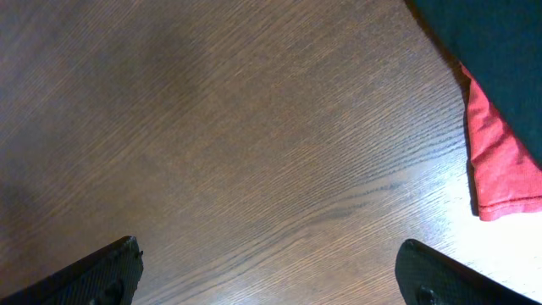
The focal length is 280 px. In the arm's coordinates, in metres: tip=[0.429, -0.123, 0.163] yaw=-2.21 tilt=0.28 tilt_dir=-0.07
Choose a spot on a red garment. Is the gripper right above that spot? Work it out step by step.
Red garment: at (506, 170)
Where the gripper would land: (297, 155)
Error right in the picture ≈ 0.174 m
Error up in the picture ≈ -0.005 m
Picture right, in the arm's axes = (cos(yaw), sin(yaw)) = (cos(-2.21), sin(-2.21)) = (-0.597, -0.803)
Picture up, in the arm's axes = (-sin(yaw), cos(yaw)) = (0.803, -0.597)
Move = error right × picture right + error up × picture up = 0.174 × (-0.597, -0.803) + (-0.005) × (0.803, -0.597) = (-0.108, -0.137) m
New position = tip + move = (0.429, -0.123) + (-0.108, -0.137) = (0.321, -0.260) m
Distance to move = √((-0.108)² + (-0.137)²) = 0.174 m
Lined up (within 0.02 m)? 0.174 ≥ 0.02, so no
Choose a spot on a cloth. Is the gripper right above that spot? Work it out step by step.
Cloth: at (488, 30)
Where the gripper would land: (297, 155)
Error right in the picture ≈ 0.141 m
Error up in the picture ≈ 0.102 m
Picture right, in the arm's axes = (cos(yaw), sin(yaw)) = (cos(-2.21), sin(-2.21)) = (-0.597, -0.803)
Picture up, in the arm's axes = (-sin(yaw), cos(yaw)) = (0.803, -0.597)
Move = error right × picture right + error up × picture up = 0.141 × (-0.597, -0.803) + 0.102 × (0.803, -0.597) = (-0.002, -0.174) m
New position = tip + move = (0.429, -0.123) + (-0.002, -0.174) = (0.427, -0.297) m
Distance to move = √((-0.002)² + (-0.174)²) = 0.174 m
Lined up (within 0.02 m)? 0.174 ≥ 0.02, so no
